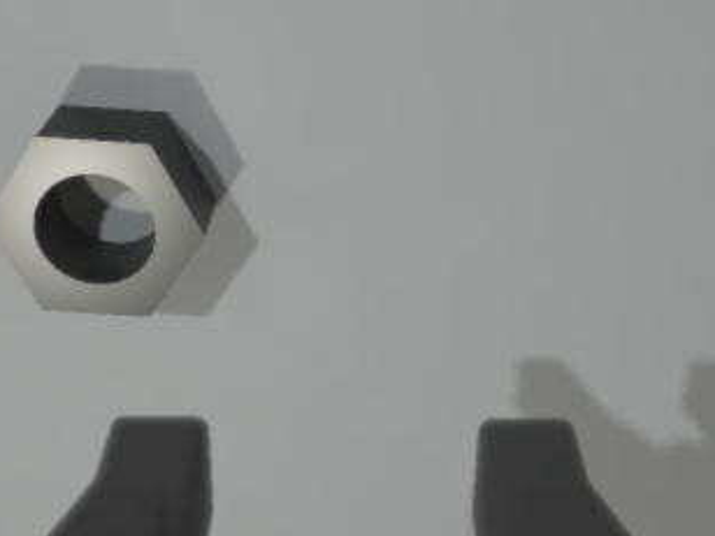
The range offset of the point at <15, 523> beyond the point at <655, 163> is 0.044 metres.
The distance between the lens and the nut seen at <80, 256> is 0.241 metres.
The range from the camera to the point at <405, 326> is 0.261 metres.
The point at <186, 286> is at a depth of 0.257 metres.
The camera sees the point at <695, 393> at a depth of 0.269 metres.
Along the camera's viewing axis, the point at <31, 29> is 0.230 metres out.
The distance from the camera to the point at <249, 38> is 0.231 metres.
